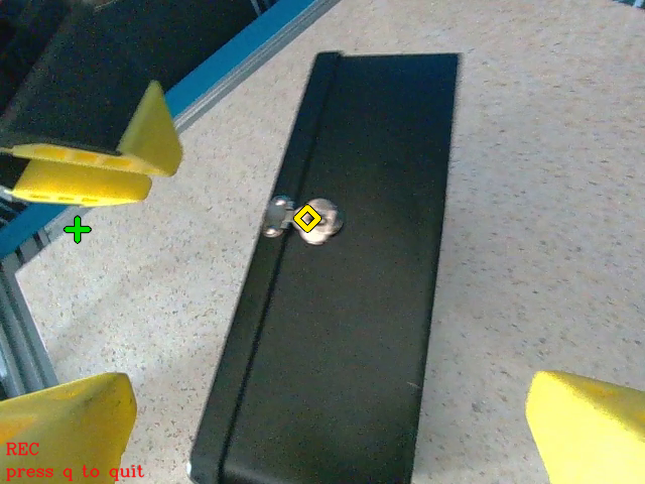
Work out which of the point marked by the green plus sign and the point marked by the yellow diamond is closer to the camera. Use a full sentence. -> Of the point marked by the green plus sign and the point marked by the yellow diamond, nearest the camera position is the point marked by the yellow diamond.
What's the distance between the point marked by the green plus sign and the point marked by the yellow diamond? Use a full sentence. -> Measured in 3D, the distance from the point marked by the green plus sign to the point marked by the yellow diamond is 42.1 centimetres.
